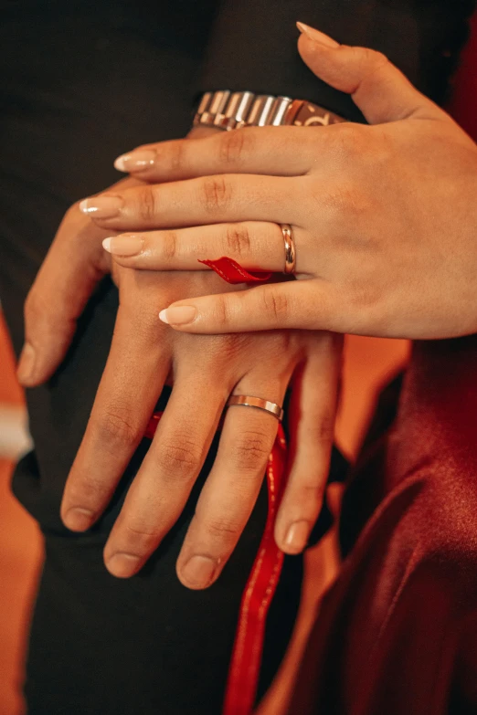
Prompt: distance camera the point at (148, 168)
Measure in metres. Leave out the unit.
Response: 0.267

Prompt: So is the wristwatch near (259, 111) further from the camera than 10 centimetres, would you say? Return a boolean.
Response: true

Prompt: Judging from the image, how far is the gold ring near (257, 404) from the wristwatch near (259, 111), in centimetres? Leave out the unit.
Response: 11.9

